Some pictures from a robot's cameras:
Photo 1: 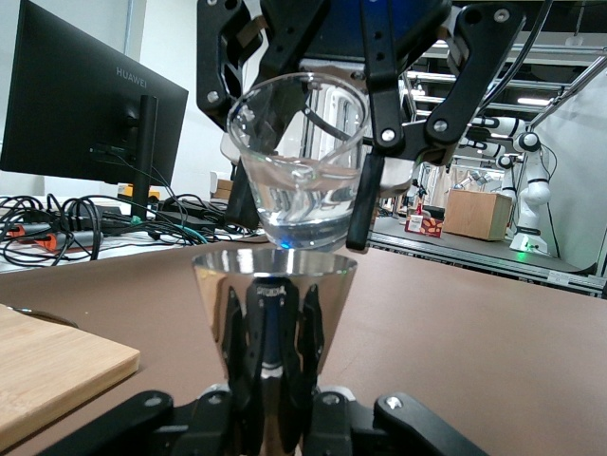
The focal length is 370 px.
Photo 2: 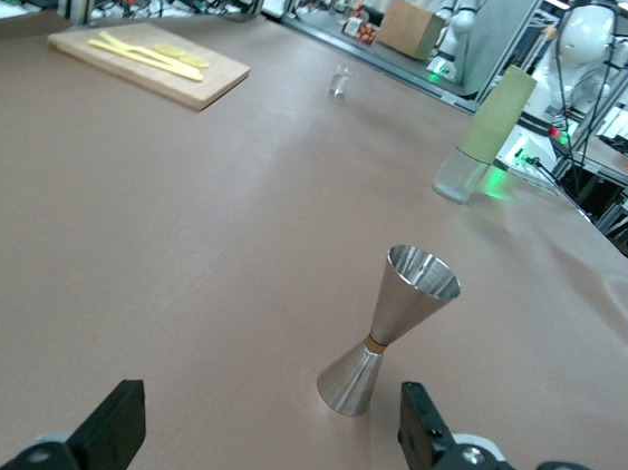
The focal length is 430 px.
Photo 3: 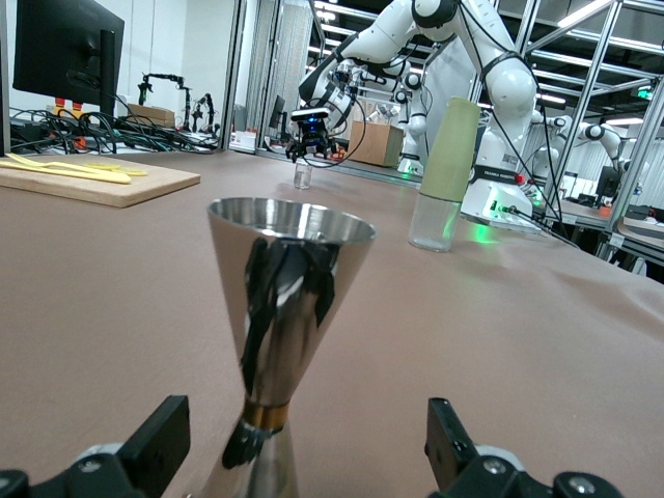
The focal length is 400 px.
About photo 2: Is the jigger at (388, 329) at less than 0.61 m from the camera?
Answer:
yes
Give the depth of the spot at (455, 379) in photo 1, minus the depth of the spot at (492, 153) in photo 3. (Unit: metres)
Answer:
-0.691 m
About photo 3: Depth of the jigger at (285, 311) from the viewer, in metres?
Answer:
approx. 0.101 m
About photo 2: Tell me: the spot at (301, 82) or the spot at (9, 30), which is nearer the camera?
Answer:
the spot at (9, 30)
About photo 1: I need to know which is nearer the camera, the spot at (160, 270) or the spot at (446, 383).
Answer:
the spot at (446, 383)
